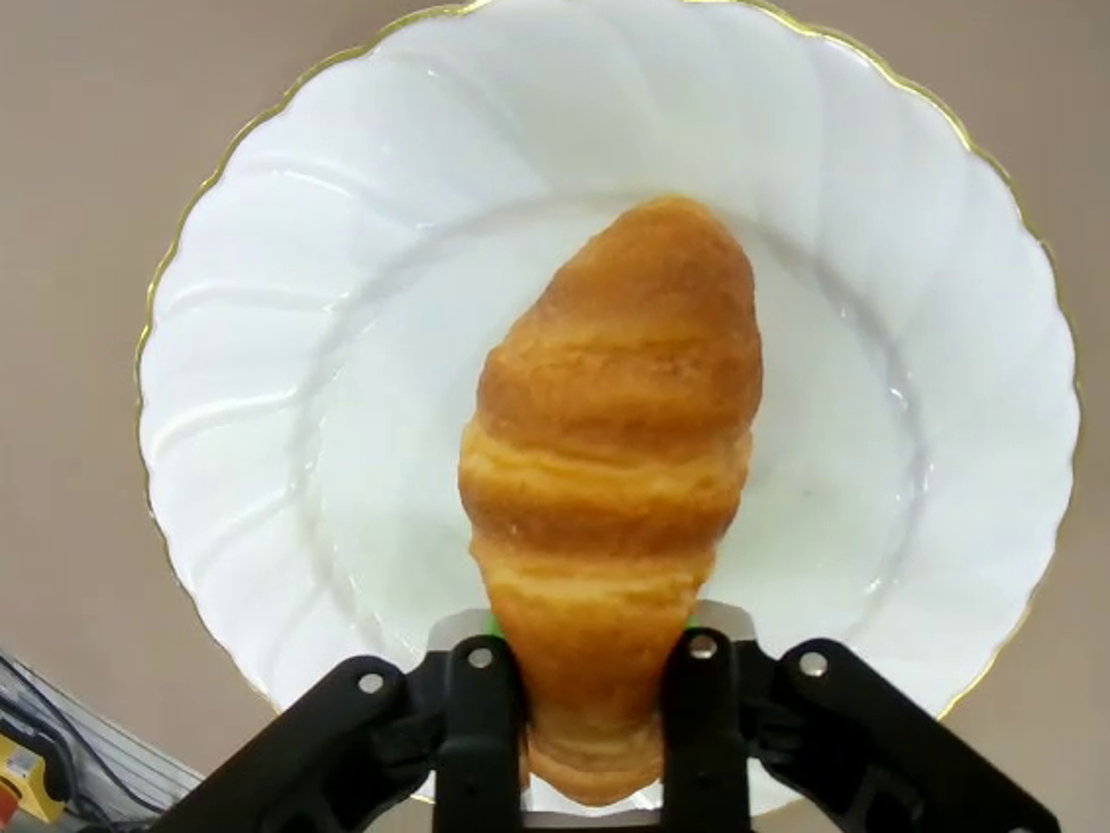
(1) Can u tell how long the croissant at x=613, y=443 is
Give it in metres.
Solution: about 0.088 metres
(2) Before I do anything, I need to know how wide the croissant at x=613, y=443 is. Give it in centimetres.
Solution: about 4.5 centimetres
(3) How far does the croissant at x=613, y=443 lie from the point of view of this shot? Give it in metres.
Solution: about 0.105 metres
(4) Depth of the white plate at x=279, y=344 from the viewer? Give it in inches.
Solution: about 5.5 inches
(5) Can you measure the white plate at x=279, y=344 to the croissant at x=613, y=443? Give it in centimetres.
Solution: about 7.7 centimetres
